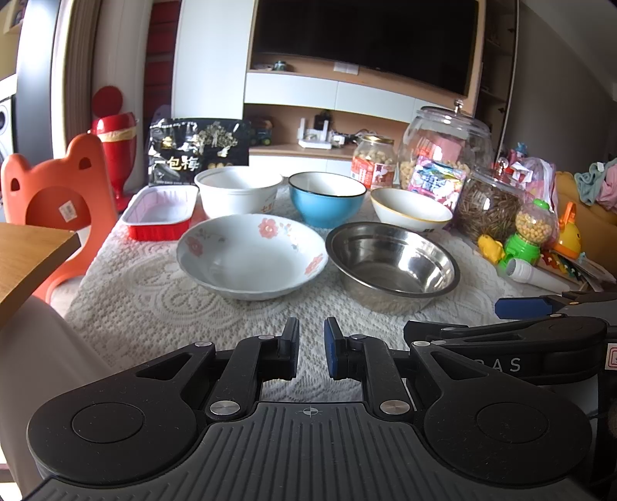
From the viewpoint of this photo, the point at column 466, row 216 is 0.55 metres away.
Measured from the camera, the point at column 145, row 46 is 1.21 metres away.
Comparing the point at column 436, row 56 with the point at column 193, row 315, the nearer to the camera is the point at column 193, row 315.
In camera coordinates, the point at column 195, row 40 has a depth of 1.28 metres.
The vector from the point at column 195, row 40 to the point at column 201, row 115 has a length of 0.51 metres.
